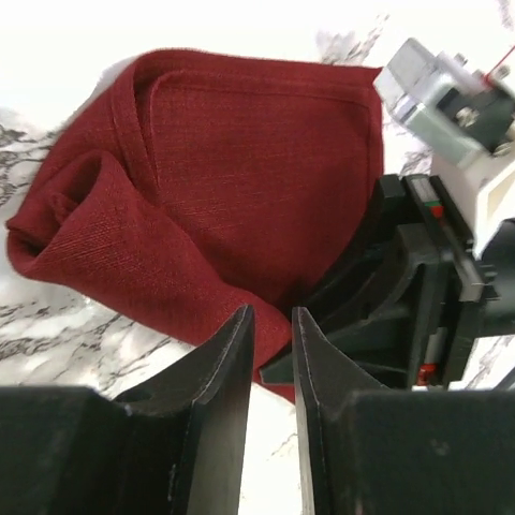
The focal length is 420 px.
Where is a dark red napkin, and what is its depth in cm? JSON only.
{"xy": [205, 190], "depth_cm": 20.7}
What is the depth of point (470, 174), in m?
0.157
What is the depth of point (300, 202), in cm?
24.7
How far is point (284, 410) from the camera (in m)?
0.288
